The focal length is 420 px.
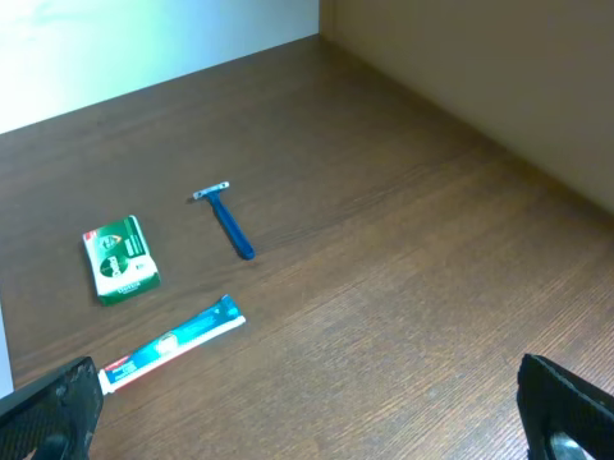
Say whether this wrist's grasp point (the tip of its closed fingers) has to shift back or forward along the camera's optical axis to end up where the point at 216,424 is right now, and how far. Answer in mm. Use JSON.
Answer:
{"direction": "forward", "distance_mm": 235}

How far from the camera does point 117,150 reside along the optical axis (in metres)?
0.57

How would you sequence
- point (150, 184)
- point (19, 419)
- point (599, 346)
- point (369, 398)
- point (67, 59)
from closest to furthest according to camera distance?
point (19, 419) < point (369, 398) < point (599, 346) < point (150, 184) < point (67, 59)

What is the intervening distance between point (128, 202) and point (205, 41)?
0.34m

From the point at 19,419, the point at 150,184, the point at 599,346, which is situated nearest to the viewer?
the point at 19,419

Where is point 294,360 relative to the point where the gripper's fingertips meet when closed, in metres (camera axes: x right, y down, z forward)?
(-0.009, 0.081, 0.270)

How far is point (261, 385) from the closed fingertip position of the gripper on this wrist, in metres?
0.28

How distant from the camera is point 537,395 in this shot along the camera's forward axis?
0.09m

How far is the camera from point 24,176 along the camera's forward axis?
530mm

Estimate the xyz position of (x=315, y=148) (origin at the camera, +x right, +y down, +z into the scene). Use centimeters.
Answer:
(1.1, -11.0, 56.5)

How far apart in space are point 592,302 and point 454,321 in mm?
141

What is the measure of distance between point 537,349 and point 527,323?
2.5cm

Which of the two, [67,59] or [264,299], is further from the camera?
[67,59]

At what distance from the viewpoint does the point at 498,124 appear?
57.0 centimetres

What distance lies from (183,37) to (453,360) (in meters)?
0.61

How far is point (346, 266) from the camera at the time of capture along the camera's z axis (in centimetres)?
43.4

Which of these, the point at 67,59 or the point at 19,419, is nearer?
the point at 19,419

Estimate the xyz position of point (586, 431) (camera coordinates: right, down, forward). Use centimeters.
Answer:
(4.8, 3.5, 7.2)

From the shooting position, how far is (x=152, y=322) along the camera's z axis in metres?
0.39

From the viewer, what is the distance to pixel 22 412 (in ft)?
0.23

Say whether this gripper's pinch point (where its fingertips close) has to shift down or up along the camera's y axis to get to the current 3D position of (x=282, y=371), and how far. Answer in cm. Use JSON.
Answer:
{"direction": "down", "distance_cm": 8.8}

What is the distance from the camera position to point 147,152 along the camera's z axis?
0.56m

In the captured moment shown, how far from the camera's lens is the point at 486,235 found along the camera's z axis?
462mm

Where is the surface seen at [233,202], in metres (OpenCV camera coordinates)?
(-0.089, -0.033, 0.497)

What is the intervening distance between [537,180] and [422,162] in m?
0.14

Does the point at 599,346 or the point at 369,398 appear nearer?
the point at 369,398

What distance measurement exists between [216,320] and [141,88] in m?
0.47
